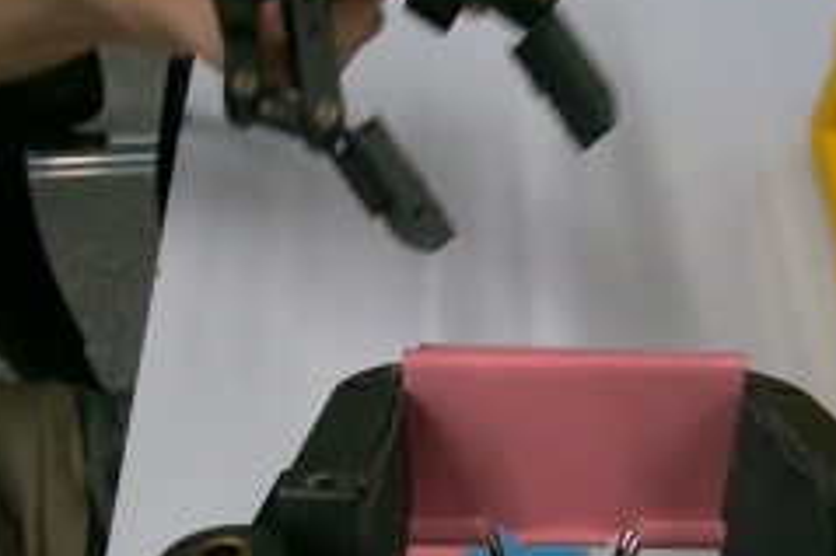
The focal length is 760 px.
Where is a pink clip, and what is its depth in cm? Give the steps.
Pixel: (568, 442)
Edges: (571, 542), (573, 350)
Size in pixels = sqrt((573 - 571)^2 + (542 - 350)^2) = 192 px
True size ≈ 2.3 cm
Distance from the camera = focal length * true size / size in pixels = 760 * 2.3 / 192 = 9.1 cm
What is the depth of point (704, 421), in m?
0.084
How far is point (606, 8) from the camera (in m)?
0.428
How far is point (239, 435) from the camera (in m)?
0.307
